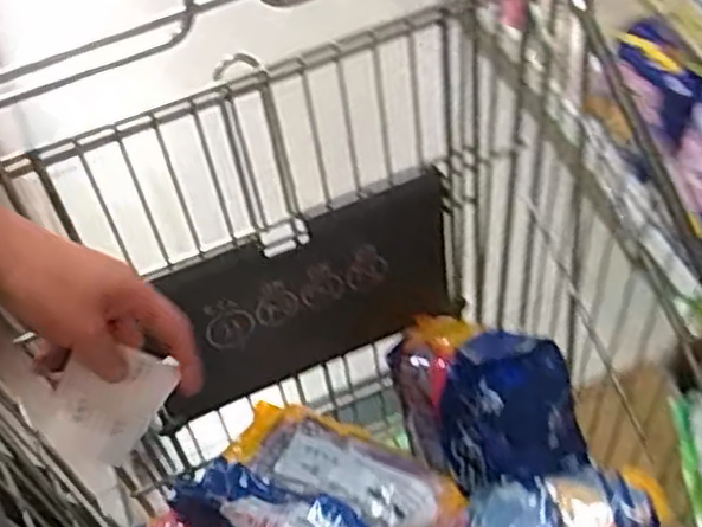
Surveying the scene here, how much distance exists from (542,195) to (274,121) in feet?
0.837

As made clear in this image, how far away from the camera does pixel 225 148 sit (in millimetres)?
536

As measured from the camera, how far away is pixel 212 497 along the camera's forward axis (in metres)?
0.641

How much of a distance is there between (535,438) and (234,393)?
251mm

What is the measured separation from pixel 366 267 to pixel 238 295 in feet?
0.341

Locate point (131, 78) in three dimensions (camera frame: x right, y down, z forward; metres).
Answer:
(-0.199, -0.168, 0.746)

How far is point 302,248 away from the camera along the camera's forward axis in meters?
0.608

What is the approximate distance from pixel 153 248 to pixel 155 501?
281 mm

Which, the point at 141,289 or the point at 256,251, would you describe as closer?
the point at 141,289

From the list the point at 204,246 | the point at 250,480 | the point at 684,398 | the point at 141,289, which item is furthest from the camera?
the point at 684,398

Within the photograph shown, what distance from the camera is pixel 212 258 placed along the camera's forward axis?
0.580m

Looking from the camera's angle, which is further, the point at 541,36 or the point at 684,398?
the point at 684,398

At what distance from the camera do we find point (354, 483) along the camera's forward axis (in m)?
0.613

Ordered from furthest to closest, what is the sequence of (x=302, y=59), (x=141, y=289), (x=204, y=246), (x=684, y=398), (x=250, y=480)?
1. (x=684, y=398)
2. (x=250, y=480)
3. (x=204, y=246)
4. (x=302, y=59)
5. (x=141, y=289)

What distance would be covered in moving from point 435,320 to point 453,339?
23mm

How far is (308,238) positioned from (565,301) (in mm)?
223

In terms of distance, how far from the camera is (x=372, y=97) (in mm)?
559

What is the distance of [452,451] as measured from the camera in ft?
2.321

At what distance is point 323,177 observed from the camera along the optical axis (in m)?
0.580

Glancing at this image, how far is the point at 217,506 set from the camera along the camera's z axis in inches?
25.11

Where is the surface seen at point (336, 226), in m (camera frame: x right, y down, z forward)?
(-0.011, -0.027, 0.611)

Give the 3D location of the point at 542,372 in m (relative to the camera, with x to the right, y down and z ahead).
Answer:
(0.152, 0.087, 0.661)
